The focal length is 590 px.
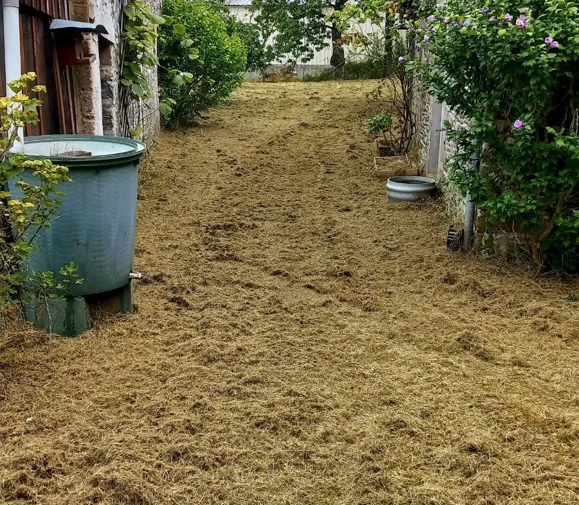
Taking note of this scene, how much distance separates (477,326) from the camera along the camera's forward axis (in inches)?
157

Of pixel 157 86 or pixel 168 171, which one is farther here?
pixel 157 86

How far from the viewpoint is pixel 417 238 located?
5816 mm

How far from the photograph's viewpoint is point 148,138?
8.85 m

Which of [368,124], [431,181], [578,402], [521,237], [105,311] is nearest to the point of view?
[578,402]

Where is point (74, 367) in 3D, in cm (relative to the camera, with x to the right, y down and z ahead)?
(-121, 64, 334)

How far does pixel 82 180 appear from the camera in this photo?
3.48m

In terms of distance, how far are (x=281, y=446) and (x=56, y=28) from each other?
3832 mm

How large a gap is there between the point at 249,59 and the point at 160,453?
1604 centimetres

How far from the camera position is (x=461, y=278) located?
15.6ft

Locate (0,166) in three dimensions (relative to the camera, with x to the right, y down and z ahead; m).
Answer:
(-1.46, -0.44, 3.00)

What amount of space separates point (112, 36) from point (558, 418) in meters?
5.56

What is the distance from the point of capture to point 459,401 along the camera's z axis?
310cm

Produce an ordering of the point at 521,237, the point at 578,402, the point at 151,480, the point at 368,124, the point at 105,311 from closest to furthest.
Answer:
the point at 151,480, the point at 578,402, the point at 105,311, the point at 521,237, the point at 368,124

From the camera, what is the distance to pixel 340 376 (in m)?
3.36

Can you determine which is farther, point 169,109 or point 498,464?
point 169,109

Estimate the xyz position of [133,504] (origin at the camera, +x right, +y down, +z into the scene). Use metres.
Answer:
(-0.63, 1.01, 2.39)

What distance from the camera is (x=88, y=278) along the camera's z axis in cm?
367

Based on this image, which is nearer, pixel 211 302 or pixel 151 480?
pixel 151 480

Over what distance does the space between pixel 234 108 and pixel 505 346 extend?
33.5 feet

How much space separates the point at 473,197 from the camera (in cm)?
485

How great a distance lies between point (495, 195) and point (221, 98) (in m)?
7.58

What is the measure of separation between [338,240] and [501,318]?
208 centimetres
